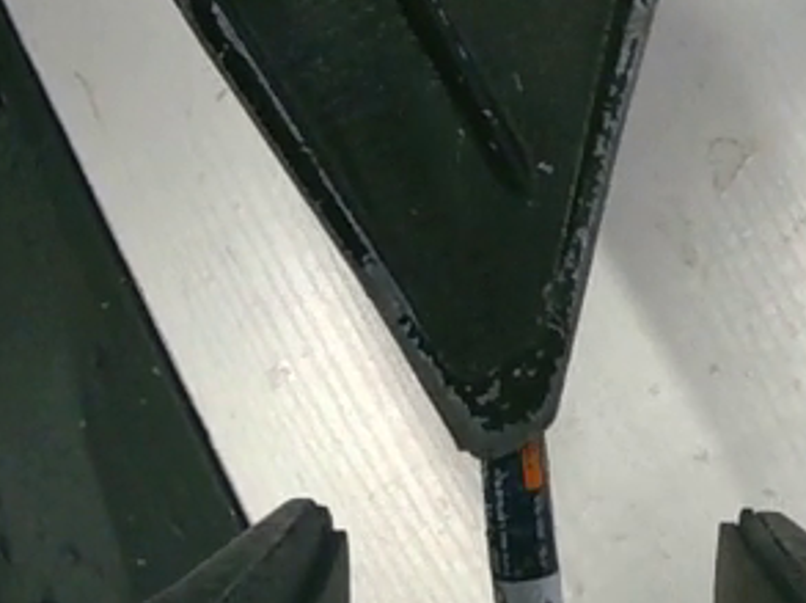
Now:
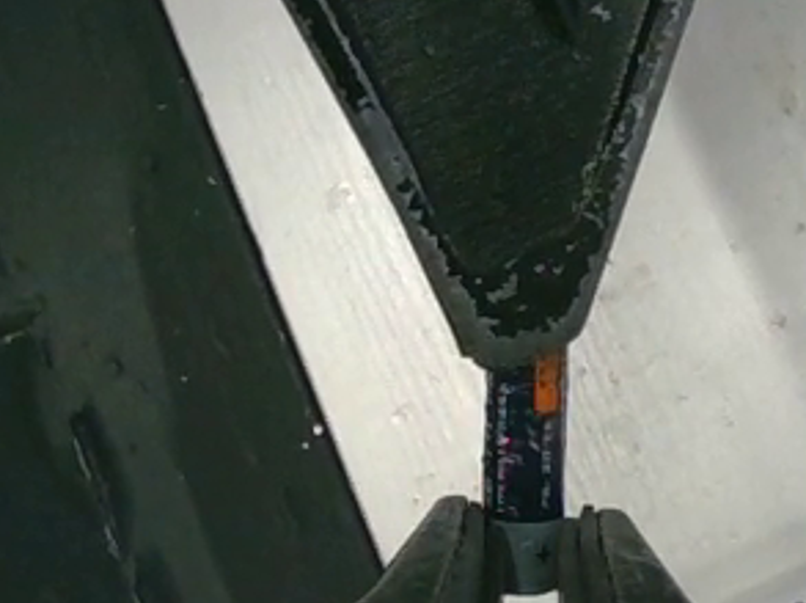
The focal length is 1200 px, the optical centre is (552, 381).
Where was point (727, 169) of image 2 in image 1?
[640, 321]
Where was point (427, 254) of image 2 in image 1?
moved
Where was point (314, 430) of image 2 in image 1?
hidden
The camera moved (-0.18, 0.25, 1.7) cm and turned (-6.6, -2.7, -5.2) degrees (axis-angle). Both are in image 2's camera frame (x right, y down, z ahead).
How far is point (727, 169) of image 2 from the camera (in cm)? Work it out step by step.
Same point in image 1: (640, 321)
Lens distortion: small
Corrected for the turn = (640, 321) rotated by (6.6, 2.7, 5.2) degrees = (710, 192)
Shift in y = 192 − 169 = 23 px
Pixels from centre = 192 − 381 = -189 px
Depth = (focal length × move down − pixels from centre × move ahead) / shift = (1200 × 0.25 − (-189) × 1.7) / 23 = (300 − (-321.3)) / 23 = 621.3 / 23 = 27.0 cm
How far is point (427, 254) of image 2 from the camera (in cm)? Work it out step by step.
Same point in image 1: it moved, so can't triangulate
Depth ≈ 12.5 cm
